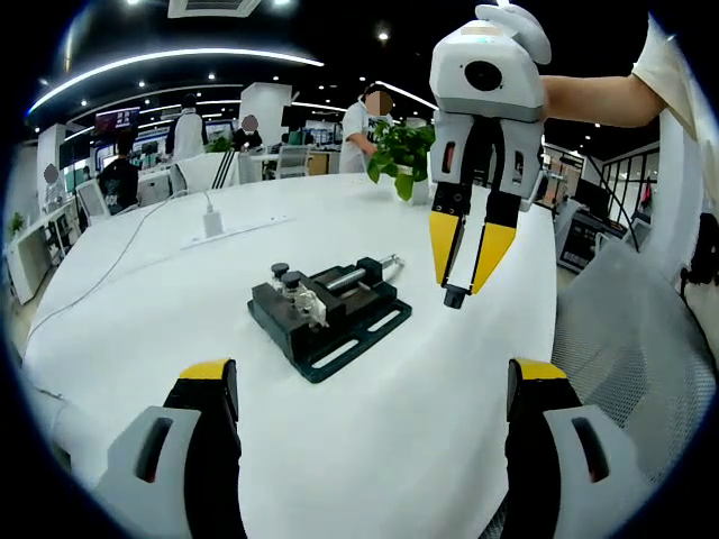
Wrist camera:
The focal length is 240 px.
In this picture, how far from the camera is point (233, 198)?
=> 72.1 cm.
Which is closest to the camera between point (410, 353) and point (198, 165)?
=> Point (410, 353).
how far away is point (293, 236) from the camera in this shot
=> 45.6 cm.
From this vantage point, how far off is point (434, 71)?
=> 11.6 cm.
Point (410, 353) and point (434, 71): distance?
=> 24.2 cm.
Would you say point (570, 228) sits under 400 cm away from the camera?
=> Yes.
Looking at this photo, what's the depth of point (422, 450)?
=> 12.9 cm.
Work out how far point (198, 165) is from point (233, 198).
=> 40.0 cm.
